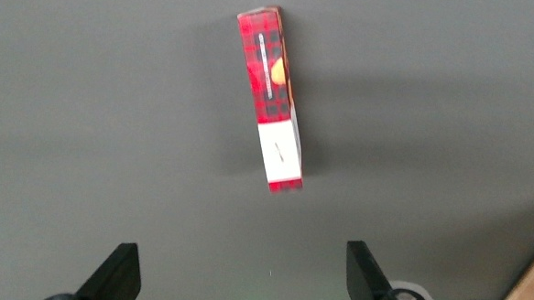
Which way is the box near [260, 25] from the fingertips, left or right, and how far?
0.007 meters right

if the hand moves 0.1 meters straight ahead, does it still fall short of the box near [260, 25]
(a) No
(b) Yes
(b)

What vertical jog, in the tool frame, puts the fingertips in line with the box near [260, 25]?
(a) 0.126 meters down
(b) 0.126 meters up
(b)

